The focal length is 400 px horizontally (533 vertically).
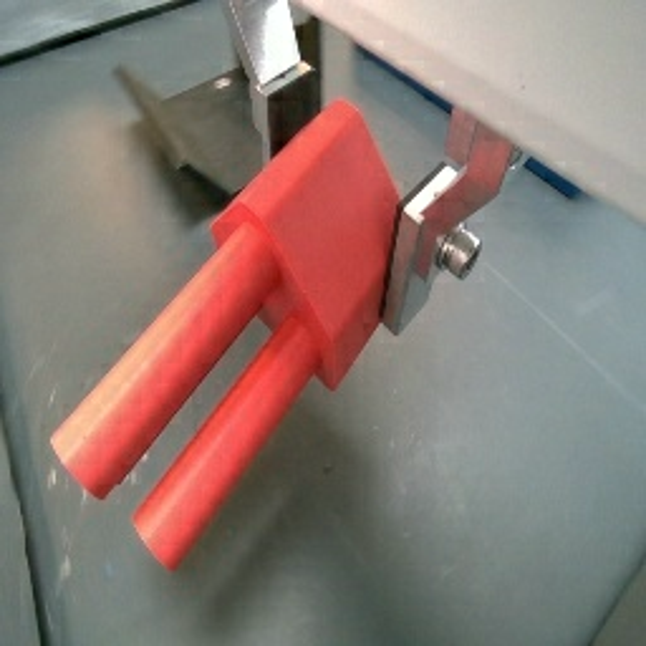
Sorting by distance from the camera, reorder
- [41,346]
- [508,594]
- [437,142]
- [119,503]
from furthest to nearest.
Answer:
[437,142] → [41,346] → [119,503] → [508,594]

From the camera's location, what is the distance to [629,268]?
232 mm

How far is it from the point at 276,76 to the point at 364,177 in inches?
1.88

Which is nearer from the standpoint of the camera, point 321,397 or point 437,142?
point 321,397

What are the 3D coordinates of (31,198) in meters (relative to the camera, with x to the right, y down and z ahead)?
(-0.201, -0.068, 0.277)

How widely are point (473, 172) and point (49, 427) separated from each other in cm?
20.1

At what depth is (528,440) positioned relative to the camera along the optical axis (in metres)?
0.18

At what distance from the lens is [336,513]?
0.17 m

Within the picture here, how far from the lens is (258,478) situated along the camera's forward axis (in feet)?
0.58

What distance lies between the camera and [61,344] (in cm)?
21.4

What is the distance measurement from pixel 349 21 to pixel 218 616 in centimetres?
15.4

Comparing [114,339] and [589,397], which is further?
[114,339]

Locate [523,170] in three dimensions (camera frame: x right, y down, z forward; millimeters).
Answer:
(149, -83, 280)

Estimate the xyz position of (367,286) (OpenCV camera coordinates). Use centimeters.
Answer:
(1.7, -0.9, 12.7)

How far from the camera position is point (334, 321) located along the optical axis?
0.12m

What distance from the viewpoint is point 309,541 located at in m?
0.16

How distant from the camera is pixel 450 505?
0.17 metres

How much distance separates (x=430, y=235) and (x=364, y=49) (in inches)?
12.59

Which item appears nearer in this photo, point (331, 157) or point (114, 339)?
point (331, 157)

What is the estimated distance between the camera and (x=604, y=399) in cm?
19.0

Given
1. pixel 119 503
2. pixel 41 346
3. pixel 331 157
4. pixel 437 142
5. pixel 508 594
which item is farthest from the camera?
pixel 437 142

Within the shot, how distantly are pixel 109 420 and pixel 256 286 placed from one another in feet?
0.15

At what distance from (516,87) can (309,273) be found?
66mm
